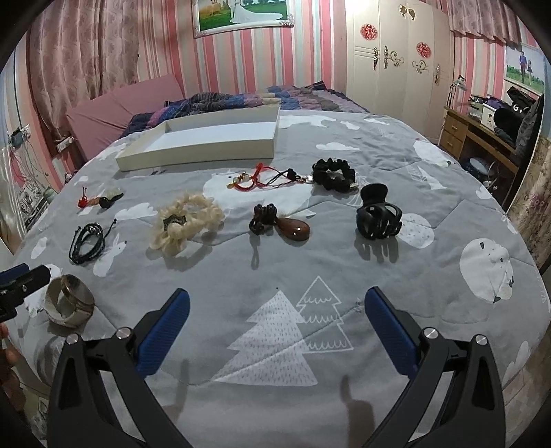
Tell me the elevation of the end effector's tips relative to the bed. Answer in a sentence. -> The tool tip's height over the bed is 36mm.
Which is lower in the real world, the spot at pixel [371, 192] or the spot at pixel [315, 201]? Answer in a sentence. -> The one that's lower is the spot at pixel [315, 201].
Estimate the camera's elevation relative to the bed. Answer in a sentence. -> The camera is 152mm above the bed.
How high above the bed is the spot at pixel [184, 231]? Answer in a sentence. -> The spot at pixel [184, 231] is 24mm above the bed.
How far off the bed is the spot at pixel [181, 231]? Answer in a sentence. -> Relative to the bed, the height of the spot at pixel [181, 231] is 24mm.
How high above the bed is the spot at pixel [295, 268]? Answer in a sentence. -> Relative to the bed, the height of the spot at pixel [295, 268] is 0mm.
